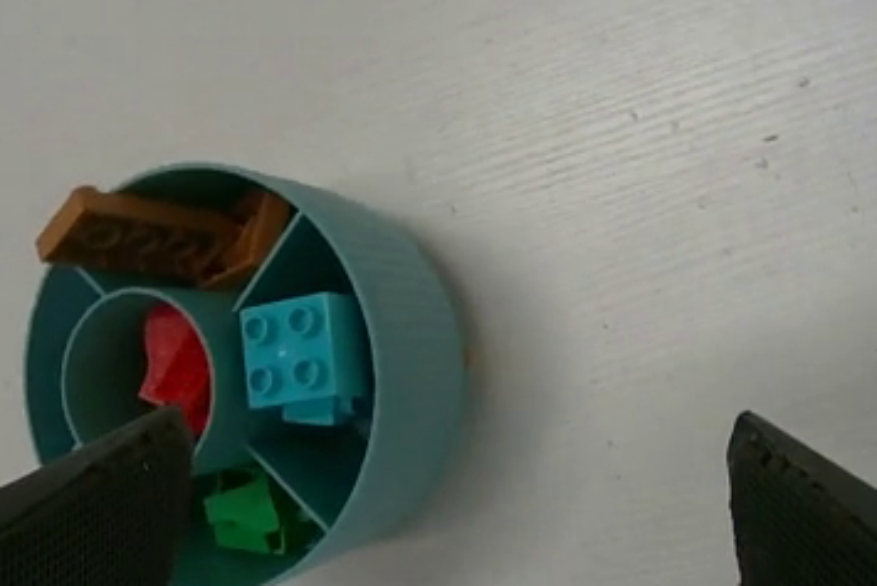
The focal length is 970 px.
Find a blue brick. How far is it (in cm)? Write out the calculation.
Position in the image: (307, 349)
Edges: (244, 368), (367, 355)
Size in the image = sqrt((367 - 244)^2 + (368 - 355)^2) = 124 px
Physical size ≈ 3.8 cm
Distance = focal length * physical size / size in the image = 970 * 3.8 / 124 = 29.7 cm
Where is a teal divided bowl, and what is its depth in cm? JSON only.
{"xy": [361, 478], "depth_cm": 30.5}
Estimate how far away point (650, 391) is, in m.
0.367
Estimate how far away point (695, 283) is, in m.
0.360
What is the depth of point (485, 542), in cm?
39.3
